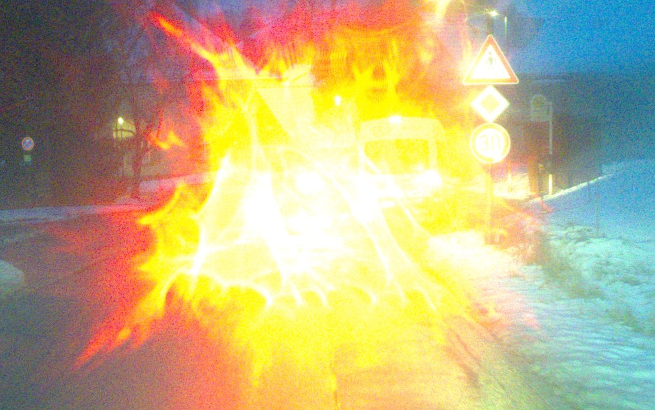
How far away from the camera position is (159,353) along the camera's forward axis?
1503 centimetres

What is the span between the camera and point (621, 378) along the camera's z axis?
12.6 m

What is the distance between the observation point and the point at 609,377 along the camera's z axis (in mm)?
12565

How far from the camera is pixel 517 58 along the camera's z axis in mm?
26793

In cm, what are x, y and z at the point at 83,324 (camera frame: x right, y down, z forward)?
(-242, 118, 1785)

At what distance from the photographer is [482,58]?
1056 inches

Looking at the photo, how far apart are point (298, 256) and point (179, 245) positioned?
1.45m

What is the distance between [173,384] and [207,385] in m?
0.25

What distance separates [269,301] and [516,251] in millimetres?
6058

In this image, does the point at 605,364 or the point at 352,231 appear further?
the point at 352,231

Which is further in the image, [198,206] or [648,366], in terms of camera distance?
[198,206]

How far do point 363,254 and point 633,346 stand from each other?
6.81 metres

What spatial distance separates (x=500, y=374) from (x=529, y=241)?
6.80ft

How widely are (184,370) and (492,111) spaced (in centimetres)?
1427

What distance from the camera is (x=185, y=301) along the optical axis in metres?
21.6

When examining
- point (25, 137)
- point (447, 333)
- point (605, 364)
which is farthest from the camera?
point (25, 137)

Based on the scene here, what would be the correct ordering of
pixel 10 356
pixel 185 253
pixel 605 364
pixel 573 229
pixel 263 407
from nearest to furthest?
pixel 263 407
pixel 605 364
pixel 10 356
pixel 185 253
pixel 573 229

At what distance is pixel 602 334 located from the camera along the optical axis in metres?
15.8

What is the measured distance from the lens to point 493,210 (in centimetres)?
2692

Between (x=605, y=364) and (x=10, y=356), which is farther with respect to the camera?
(x=10, y=356)

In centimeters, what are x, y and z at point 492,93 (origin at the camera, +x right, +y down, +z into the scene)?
(247, -165, 2685)

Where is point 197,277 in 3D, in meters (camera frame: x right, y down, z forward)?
(-1.57, 0.88, 21.80)

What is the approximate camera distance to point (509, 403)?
27.0 m
